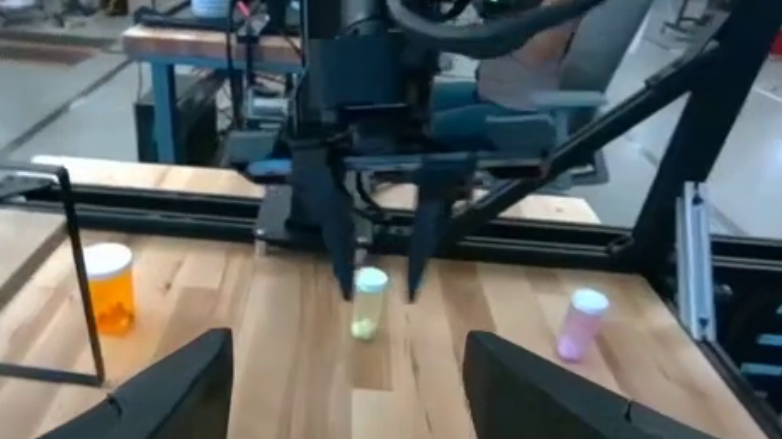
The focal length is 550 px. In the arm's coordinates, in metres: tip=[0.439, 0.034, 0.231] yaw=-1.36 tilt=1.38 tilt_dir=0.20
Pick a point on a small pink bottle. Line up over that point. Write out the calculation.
Small pink bottle: at (587, 310)
Where the gripper would land: below the image
Offset right in the image ≈ 0.216 m
Offset up in the image ≈ 0.271 m
Image right, in the arm's axes = (cos(yaw), sin(yaw)) = (cos(-1.36), sin(-1.36)) = (0.209, -0.978)
Image up, in the arm's axes = (-sin(yaw), cos(yaw)) = (0.978, 0.209)
Move = offset right × image right + offset up × image up = 0.216 × (0.209, -0.978) + 0.271 × (0.978, 0.209) = (0.310, -0.155) m
Goal = tip + move = (0.439, 0.034) + (0.310, -0.155) = (0.749, -0.121) m
Length of the move = √(0.310² + (-0.155)²) = 0.347 m
Lined up before the move (within 0.02 m)? 0.347 ≥ 0.02, so no
